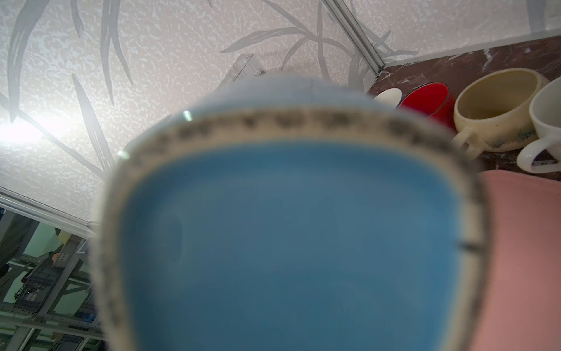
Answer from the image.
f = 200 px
Prompt: The cream mug at [498, 103] to the red mug at [425, 100], how far?
Response: About 4.2 inches.

Prompt: The point at [460, 141] to the point at [51, 81], how far?
Response: About 36.1 inches.

Prompt: The point at [176, 75] to the point at [117, 333], how far?
Response: About 26.2 inches.

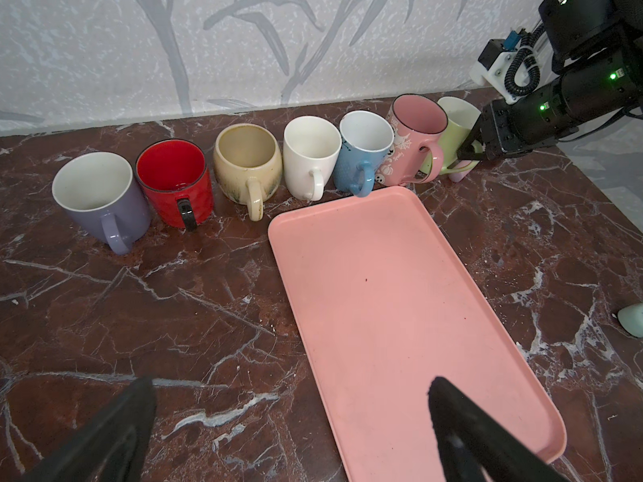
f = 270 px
Prompt: The point at [329, 223] to the mug at [457, 121], how far?
Response: About 10.8 inches.

Prompt: The point at [182, 278] to the point at [30, 440], how far?
Response: About 8.0 inches.

Prompt: The point at [284, 392] to the point at [545, 321], how far?
Response: About 15.5 inches.

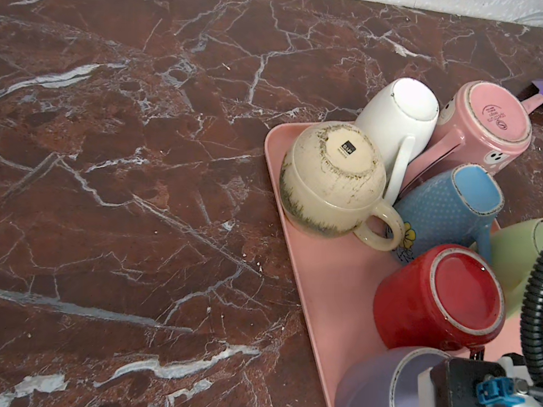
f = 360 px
Prompt: The point at [50, 272] to the point at [461, 200], how far?
Response: About 13.8 inches.

Prompt: The point at [451, 273] to the red mug at [440, 298], how far?
Response: About 1.0 inches.

Prompt: The point at [143, 13] to the point at [431, 207], how far?
Response: About 15.9 inches.

